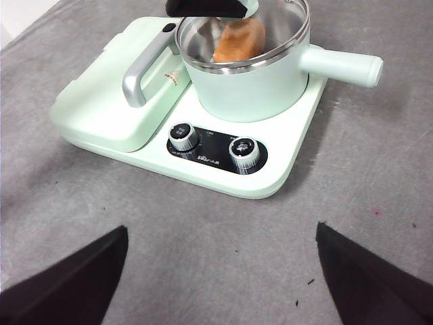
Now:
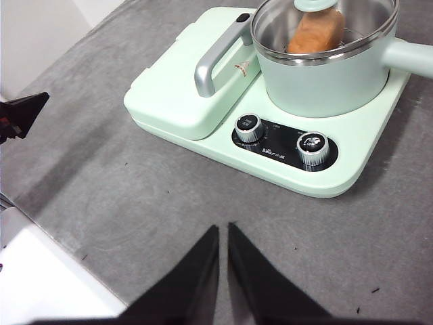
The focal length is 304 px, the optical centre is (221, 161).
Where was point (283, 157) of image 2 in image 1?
[217, 163]
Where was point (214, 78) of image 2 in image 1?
[143, 88]
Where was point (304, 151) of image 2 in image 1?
[237, 155]
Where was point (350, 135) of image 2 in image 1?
[277, 137]
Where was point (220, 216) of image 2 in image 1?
[161, 228]
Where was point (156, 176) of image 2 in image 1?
[91, 193]
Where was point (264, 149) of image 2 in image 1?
[199, 157]
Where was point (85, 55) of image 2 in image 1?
[6, 68]
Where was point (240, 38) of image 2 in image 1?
[168, 48]
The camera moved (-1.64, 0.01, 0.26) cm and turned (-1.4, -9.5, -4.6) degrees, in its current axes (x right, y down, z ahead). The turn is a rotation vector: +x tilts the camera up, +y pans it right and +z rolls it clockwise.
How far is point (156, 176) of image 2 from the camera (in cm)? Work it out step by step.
Same point in image 1: (91, 193)
Lens distortion: small
Without the rotation = (91, 193) rotated by (1.4, 9.5, 4.6) degrees = (146, 176)
Parallax in x = 146 - 156 = -10 px
Pixels from centre = 146 - 221 = -75 px
Depth = (focal length * move right - pixels from centre * move ahead) / parallax = (304 * (-1.64) - (-75) * 0.26) / (-10) = (-498.56 - (-19.5)) / (-10) = -479.06 / (-10) = 47.9 cm
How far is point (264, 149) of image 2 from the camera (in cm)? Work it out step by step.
Same point in image 1: (199, 157)
Lens distortion: small
Without the rotation = (199, 157) rotated by (1.4, 9.5, 4.6) degrees = (250, 150)
Parallax in x = 250 - 264 = -14 px
Pixels from centre = 250 - 221 = 29 px
Depth = (focal length * move right - pixels from centre * move ahead) / parallax = (304 * (-1.64) - 29 * 0.26) / (-14) = (-498.56 - 7.54) / (-14) = -506.1 / (-14) = 36.1 cm
